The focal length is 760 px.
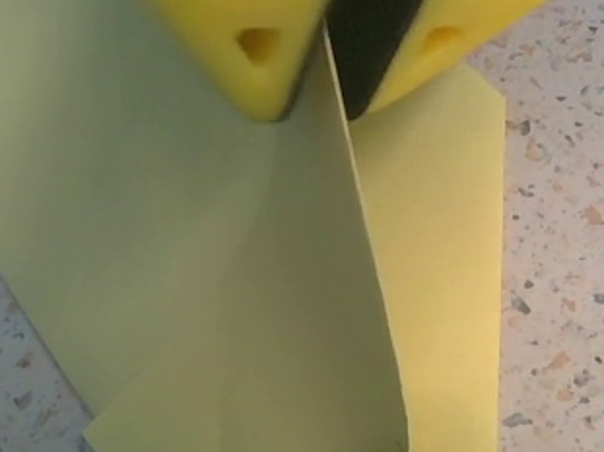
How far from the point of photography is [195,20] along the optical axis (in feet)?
0.232

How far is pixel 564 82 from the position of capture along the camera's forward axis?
0.144 m

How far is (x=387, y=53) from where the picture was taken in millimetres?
90

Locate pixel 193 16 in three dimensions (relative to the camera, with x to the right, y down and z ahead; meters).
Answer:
(-0.010, -0.019, 0.070)

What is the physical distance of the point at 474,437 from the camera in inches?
4.63

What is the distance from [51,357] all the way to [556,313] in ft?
0.294

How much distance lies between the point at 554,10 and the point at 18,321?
12.2 centimetres

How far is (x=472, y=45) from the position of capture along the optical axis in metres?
0.095

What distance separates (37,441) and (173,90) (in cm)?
6.9

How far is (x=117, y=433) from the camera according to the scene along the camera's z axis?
0.431 feet

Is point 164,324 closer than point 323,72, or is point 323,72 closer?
point 323,72

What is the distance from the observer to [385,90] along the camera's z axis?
9.4 cm

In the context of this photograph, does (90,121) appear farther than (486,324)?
Yes

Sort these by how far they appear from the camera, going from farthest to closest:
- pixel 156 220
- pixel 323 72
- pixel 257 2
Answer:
pixel 156 220 → pixel 323 72 → pixel 257 2

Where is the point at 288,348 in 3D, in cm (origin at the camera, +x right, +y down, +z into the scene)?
(-0.2, 2.0, 12.2)

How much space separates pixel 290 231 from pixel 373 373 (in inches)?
1.07

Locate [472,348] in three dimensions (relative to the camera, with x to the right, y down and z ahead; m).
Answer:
(0.029, 0.021, 0.124)

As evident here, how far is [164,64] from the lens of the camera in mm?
157

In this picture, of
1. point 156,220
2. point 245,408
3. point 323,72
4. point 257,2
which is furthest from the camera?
point 156,220

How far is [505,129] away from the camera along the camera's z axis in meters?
0.142

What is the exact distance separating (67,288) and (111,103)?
39 mm

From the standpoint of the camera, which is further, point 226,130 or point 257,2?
point 226,130

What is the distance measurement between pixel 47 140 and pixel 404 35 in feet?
0.325
